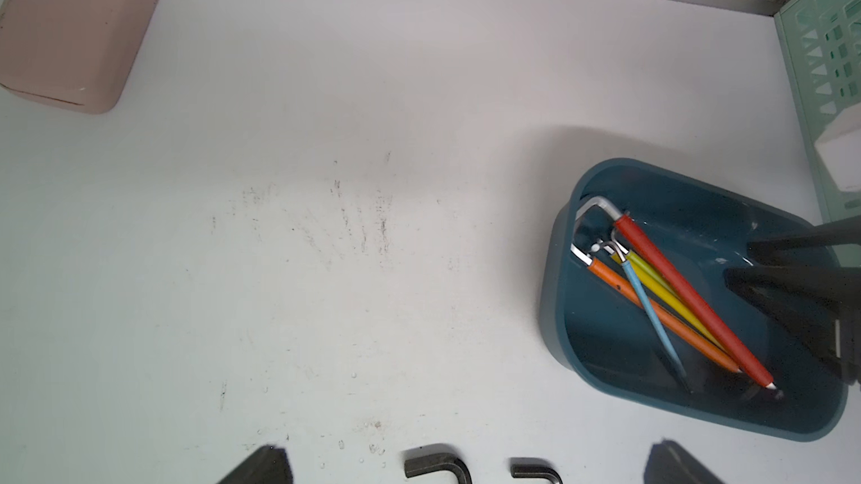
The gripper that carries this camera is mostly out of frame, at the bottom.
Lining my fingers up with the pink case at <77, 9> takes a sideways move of 0.280 metres left.
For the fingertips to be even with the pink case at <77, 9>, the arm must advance 0.249 metres.
